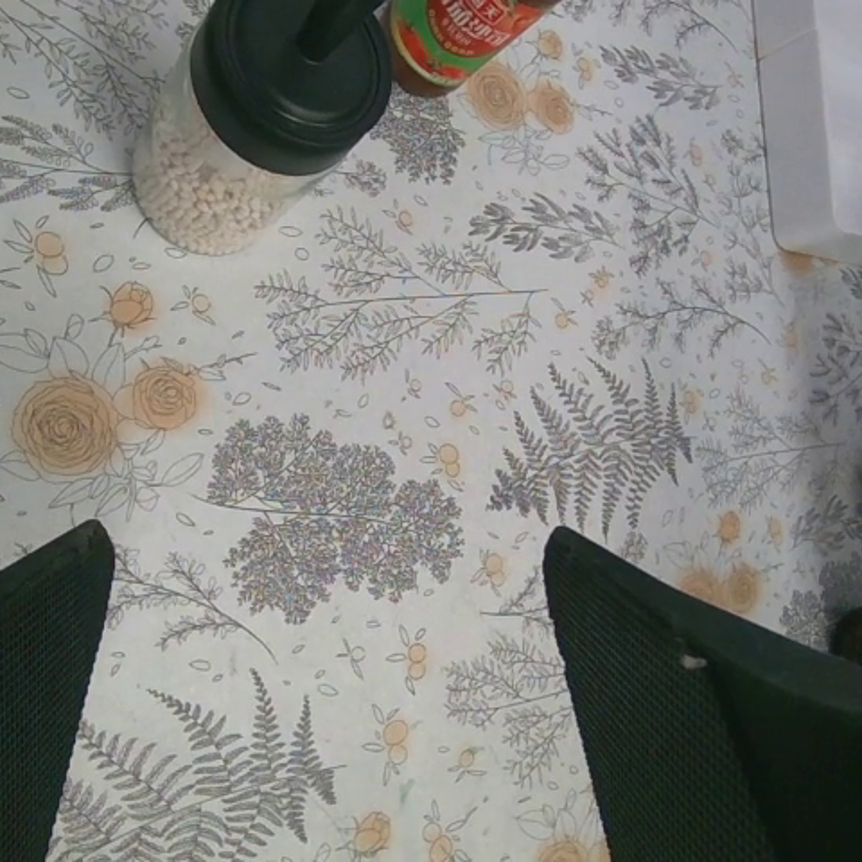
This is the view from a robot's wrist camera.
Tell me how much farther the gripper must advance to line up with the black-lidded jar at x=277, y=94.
148 millimeters
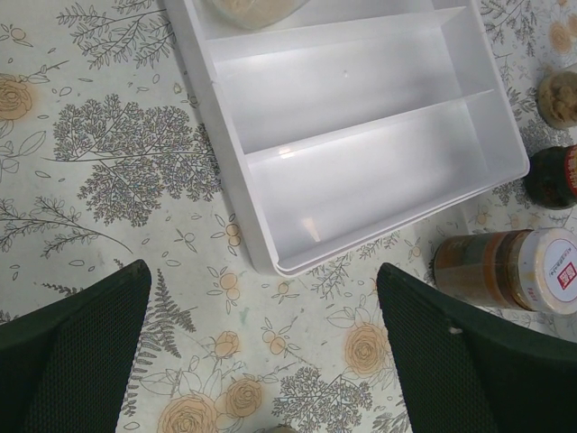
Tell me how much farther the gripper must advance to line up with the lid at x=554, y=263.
66 millimeters
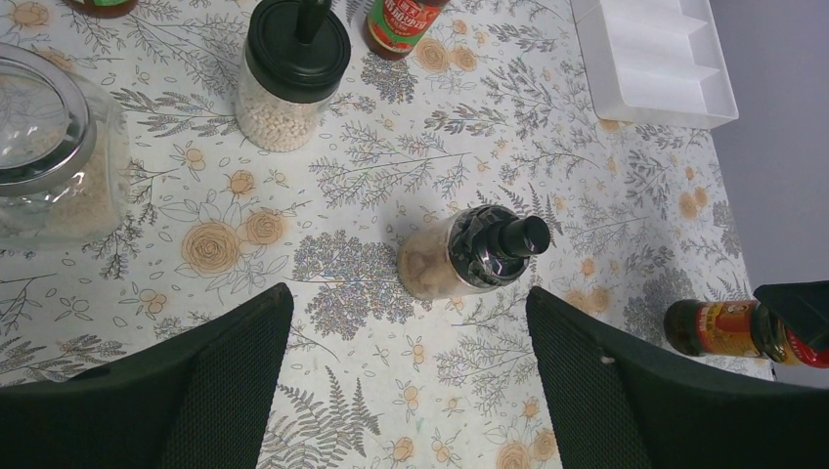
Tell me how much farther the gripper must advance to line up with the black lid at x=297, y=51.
164 millimeters
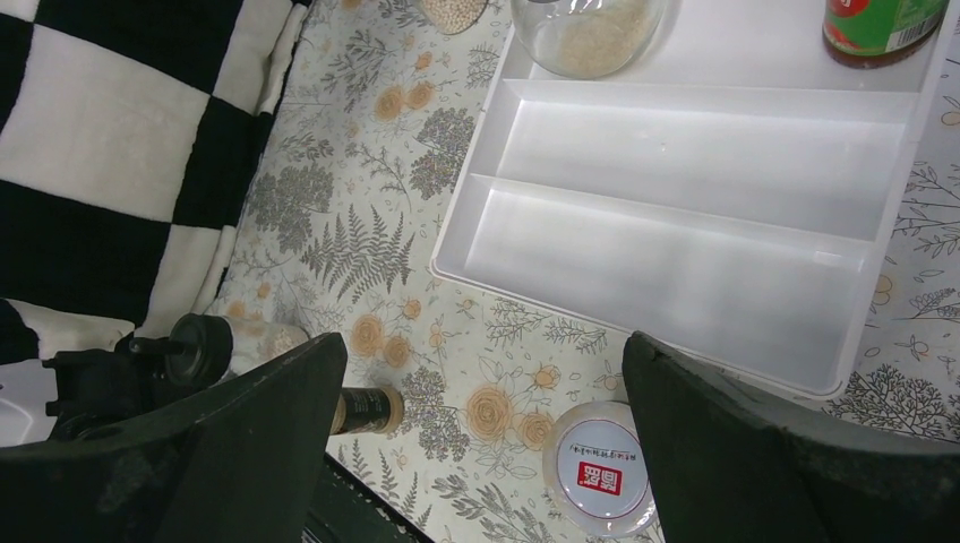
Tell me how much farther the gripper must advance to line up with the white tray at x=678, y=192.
173 millimeters
